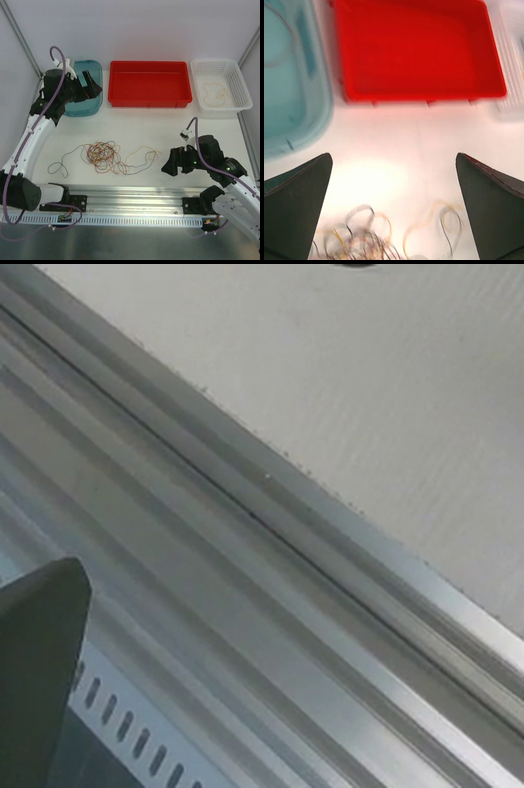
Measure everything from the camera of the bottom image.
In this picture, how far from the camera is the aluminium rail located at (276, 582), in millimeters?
Approximately 315 mm
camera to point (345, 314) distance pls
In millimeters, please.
Approximately 279 mm
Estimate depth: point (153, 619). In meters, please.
Approximately 0.352 m
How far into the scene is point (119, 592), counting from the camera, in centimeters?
Approximately 36.0 cm
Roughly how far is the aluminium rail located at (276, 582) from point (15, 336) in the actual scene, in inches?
Approximately 6.8 in
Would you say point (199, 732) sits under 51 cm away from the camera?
Yep
